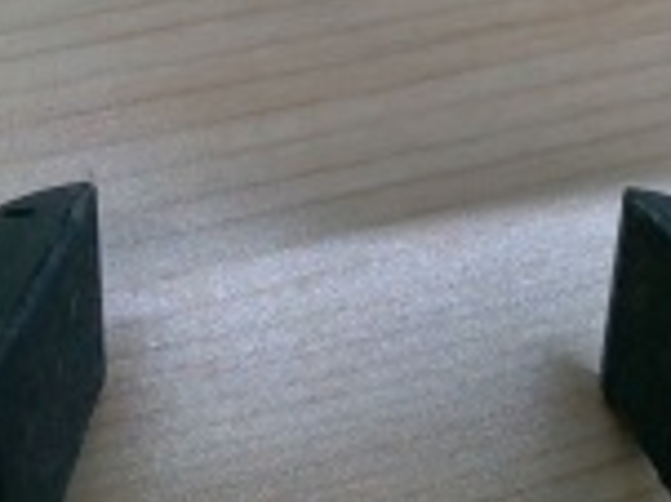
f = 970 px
Prompt: Let me know how far beyond the spot at (55, 366) the spot at (602, 215) sits along the viewing direction. In cm, please.
Response: 4.5

Prompt: does the spot at (162, 410) exceed 5 centimetres in distance from the camera
Response: yes

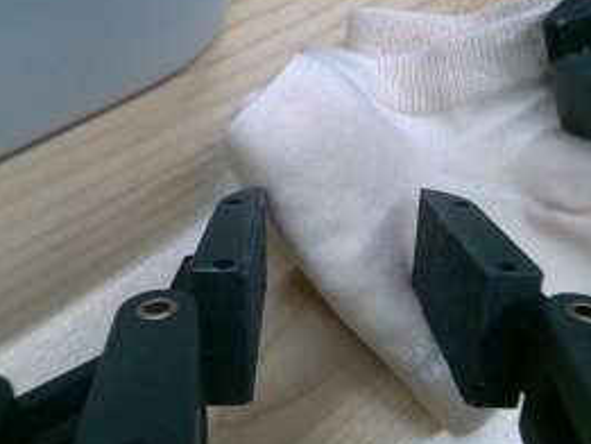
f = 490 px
Prompt: Let me know how far beyond the spot at (207, 270) the spot at (220, 53) sits along the viewing direction. In cm, please.
Response: 8.2

Prompt: does the soft ribbed sock located at (447, 157) exceed 20 centimetres in distance from the camera
Response: no

